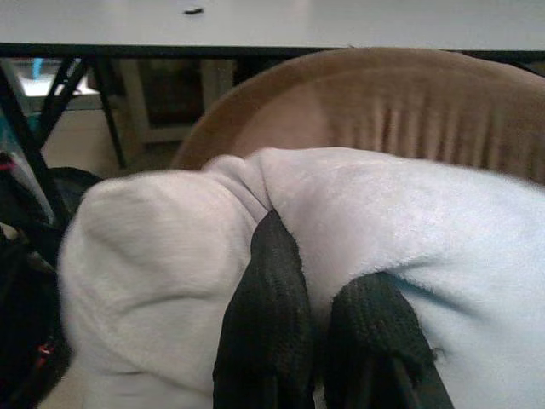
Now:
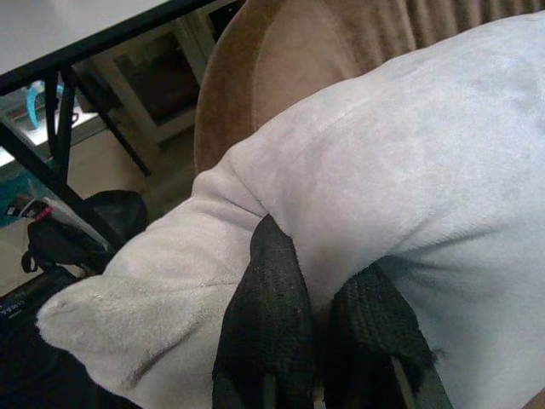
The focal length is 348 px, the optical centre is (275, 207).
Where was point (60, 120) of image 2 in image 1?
[62, 90]
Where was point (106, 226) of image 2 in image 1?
[60, 202]
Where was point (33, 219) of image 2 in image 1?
out of view
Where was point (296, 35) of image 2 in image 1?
[287, 118]
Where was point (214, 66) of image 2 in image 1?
[211, 115]
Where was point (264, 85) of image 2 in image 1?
[244, 148]
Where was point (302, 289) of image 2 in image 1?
on the gripper
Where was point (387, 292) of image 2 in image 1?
on the gripper
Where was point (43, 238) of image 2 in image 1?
out of view
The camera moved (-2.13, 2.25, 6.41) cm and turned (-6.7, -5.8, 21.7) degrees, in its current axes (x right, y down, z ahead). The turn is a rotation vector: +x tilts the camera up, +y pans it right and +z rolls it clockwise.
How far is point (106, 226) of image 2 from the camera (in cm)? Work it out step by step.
Match in image 1: (60, 202)
Lens distortion: small
With the camera's turn undone = (60, 202) rotated by (6.7, 5.8, -21.7) degrees = (111, 233)
Parallax in y = 233 - 226 = 7 px, too small to triangulate
Depth by eye ~ 88.6 cm
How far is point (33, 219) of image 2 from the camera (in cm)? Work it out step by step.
Match in image 1: out of view, so can't triangulate
Depth by eye ~ 94.3 cm
